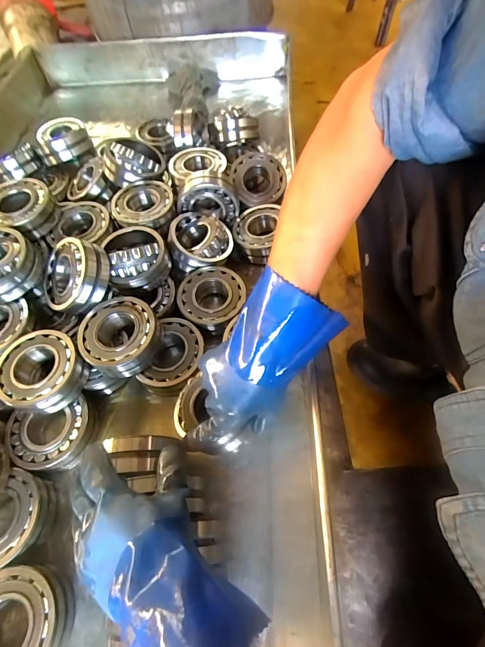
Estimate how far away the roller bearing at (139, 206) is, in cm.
63.5
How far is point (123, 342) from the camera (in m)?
0.49
